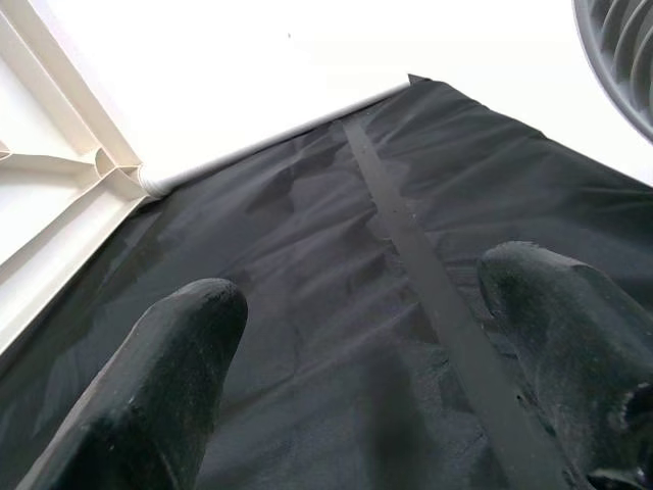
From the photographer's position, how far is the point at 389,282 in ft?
0.73

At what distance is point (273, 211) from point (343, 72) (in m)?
0.27

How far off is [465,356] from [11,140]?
1.480 feet

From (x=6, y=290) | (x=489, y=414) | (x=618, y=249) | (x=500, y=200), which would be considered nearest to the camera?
(x=489, y=414)

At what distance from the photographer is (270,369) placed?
0.644 feet

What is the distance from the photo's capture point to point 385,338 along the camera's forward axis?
18.8 centimetres

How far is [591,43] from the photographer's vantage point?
0.659 ft

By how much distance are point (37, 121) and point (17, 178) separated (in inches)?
3.13

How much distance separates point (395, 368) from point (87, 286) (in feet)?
1.06

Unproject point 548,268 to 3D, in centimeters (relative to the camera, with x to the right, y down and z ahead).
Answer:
(4.3, 0.6, 7.9)

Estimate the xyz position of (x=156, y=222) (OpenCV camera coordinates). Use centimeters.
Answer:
(-19.0, -2.0, 45.9)

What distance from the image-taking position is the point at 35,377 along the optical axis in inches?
10.74

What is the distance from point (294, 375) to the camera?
0.19 metres

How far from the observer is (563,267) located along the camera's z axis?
77 millimetres

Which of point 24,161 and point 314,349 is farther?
point 24,161

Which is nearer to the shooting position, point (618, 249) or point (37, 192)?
point (618, 249)

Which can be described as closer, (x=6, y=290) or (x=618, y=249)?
(x=618, y=249)

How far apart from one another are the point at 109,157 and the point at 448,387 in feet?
1.62

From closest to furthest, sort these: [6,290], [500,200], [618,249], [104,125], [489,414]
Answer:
[489,414]
[618,249]
[500,200]
[6,290]
[104,125]

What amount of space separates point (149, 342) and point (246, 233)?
27.9cm

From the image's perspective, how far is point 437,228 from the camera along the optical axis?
0.25 m

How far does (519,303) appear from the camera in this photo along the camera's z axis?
84 mm

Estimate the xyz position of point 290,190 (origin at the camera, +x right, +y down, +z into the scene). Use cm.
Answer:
(-3.4, -4.7, 39.0)
